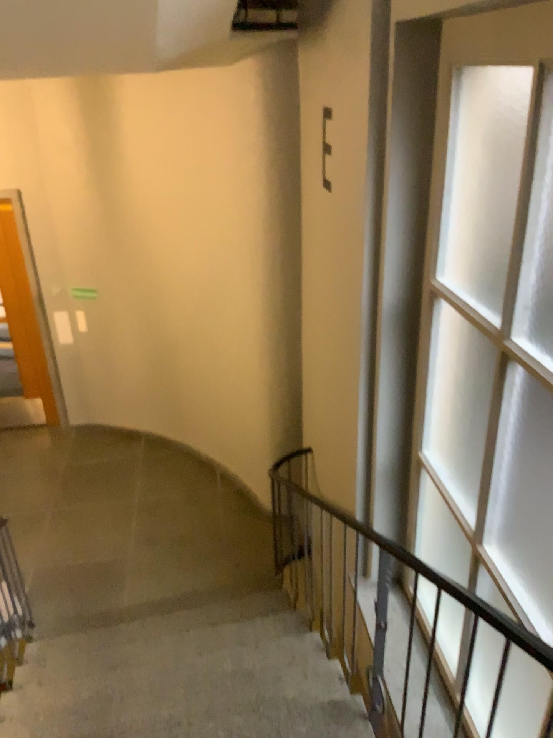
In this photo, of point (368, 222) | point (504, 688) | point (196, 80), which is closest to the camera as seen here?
point (504, 688)

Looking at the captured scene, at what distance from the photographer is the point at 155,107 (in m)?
4.70

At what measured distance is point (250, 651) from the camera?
3.17m

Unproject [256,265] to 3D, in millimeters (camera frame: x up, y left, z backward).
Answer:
(665, 132, -4309)

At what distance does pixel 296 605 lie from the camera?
3.72 metres

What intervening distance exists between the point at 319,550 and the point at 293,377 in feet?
5.95

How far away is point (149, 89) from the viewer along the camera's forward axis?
4.68m

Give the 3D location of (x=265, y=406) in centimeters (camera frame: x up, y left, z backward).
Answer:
(-35, 8, -478)

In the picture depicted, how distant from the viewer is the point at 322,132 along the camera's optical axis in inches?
122

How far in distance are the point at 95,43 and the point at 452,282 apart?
6.14 ft

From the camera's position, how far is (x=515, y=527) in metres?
2.14

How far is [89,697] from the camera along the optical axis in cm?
292

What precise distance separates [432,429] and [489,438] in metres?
0.56

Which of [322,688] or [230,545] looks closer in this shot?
[322,688]

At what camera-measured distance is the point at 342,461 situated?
3678 millimetres

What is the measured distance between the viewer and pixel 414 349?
2.76 meters

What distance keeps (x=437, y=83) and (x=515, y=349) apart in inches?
42.7

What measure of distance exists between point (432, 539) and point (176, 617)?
5.78ft

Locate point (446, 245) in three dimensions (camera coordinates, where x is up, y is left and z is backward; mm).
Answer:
(485, -716, -2594)

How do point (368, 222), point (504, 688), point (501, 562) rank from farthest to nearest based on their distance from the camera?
1. point (368, 222)
2. point (501, 562)
3. point (504, 688)

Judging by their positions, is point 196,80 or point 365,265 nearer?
point 365,265

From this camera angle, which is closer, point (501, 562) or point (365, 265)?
point (501, 562)

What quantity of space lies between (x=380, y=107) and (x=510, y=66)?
0.54 metres
